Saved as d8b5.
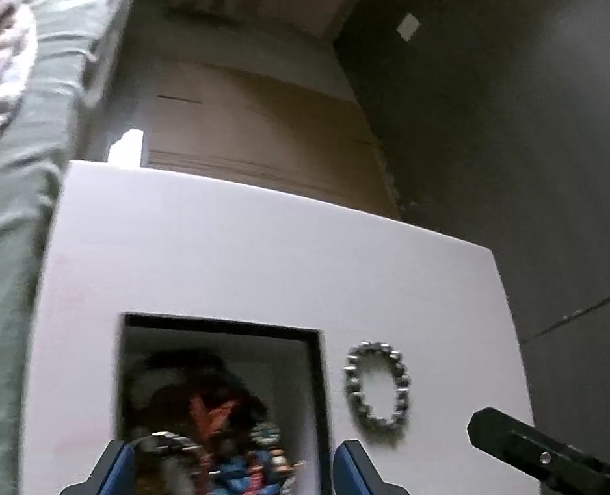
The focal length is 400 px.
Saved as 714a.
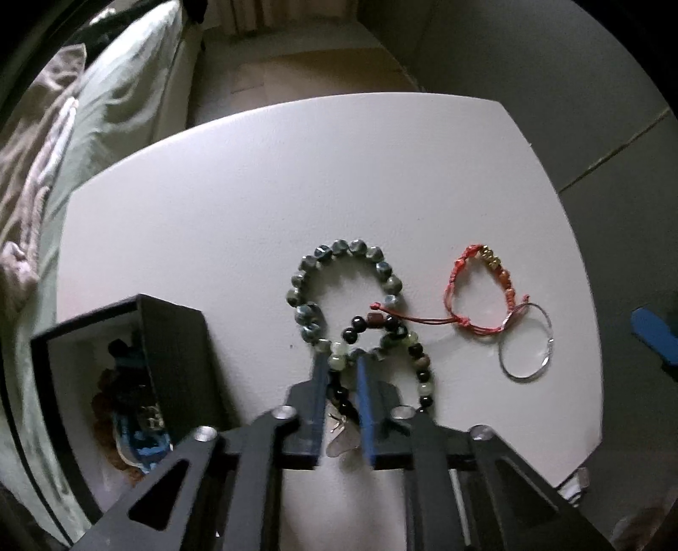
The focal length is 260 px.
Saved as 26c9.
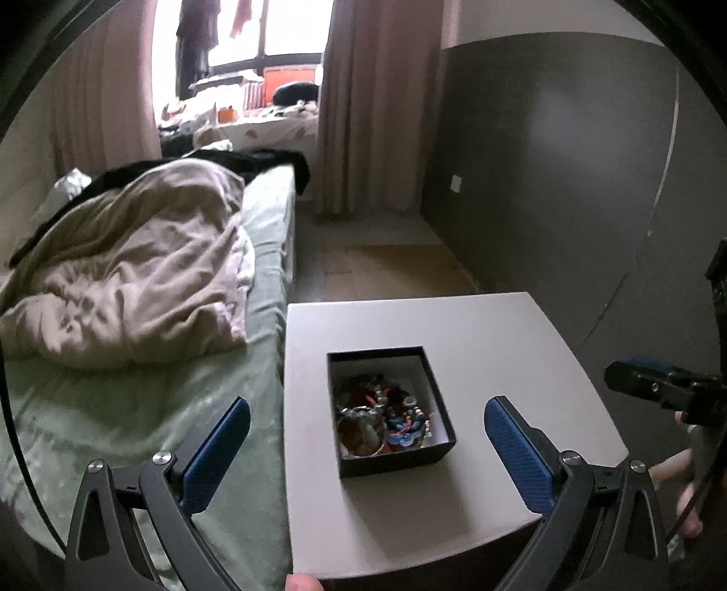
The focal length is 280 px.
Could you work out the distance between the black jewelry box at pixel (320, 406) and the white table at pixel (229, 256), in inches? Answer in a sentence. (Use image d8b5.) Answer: The distance separating the black jewelry box at pixel (320, 406) and the white table at pixel (229, 256) is roughly 5.1 inches.
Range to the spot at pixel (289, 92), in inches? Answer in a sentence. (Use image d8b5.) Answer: Along the camera's viewing axis, the spot at pixel (289, 92) is 50.3 inches out.
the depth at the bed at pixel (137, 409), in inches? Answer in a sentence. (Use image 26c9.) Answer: The camera sees the bed at pixel (137, 409) at a depth of 10.0 inches.
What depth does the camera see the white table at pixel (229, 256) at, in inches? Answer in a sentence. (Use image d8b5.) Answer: The estimated depth of the white table at pixel (229, 256) from the camera is 11.1 inches.
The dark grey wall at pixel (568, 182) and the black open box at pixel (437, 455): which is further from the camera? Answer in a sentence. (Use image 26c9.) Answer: Between the dark grey wall at pixel (568, 182) and the black open box at pixel (437, 455), the one lying at greater depth is the dark grey wall.
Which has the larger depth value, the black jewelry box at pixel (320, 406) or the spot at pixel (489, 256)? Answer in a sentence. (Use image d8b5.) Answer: Ranking the black jewelry box at pixel (320, 406) and the spot at pixel (489, 256) by depth, the farther comes out as the spot at pixel (489, 256).
